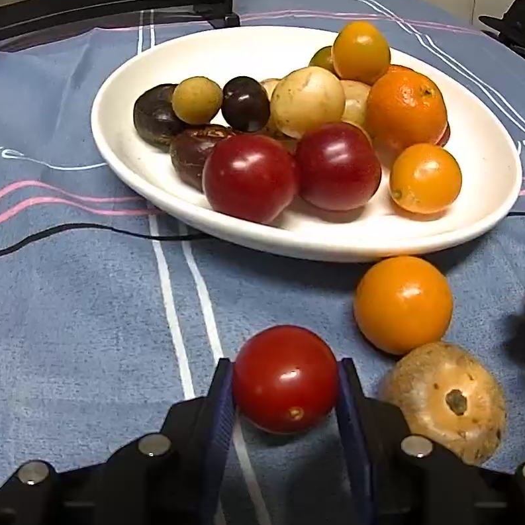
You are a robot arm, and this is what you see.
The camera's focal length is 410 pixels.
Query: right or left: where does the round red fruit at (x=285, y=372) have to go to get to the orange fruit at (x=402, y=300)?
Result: right
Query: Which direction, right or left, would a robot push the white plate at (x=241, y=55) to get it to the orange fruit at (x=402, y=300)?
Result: right
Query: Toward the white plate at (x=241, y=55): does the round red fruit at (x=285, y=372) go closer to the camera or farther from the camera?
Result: farther
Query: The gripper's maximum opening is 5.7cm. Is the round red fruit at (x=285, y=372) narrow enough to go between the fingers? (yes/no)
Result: Yes.
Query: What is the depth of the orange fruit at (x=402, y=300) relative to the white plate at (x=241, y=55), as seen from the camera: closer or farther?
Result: closer
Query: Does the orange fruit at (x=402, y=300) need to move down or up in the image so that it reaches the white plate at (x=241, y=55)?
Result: up
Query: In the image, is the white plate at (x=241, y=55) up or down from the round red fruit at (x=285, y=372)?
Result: up
